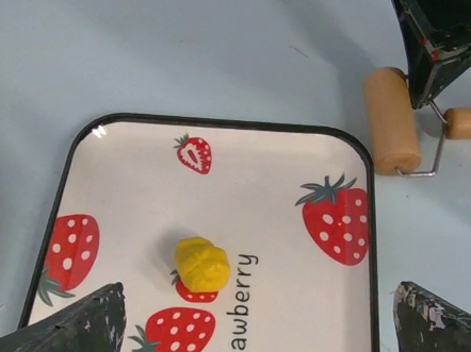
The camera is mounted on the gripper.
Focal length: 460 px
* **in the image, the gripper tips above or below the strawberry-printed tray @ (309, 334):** above
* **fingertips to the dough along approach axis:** 12.3 cm
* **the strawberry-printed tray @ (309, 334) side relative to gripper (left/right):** right
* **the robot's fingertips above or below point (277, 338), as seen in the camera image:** above
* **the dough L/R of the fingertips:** left
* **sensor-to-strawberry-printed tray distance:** 35.1 cm
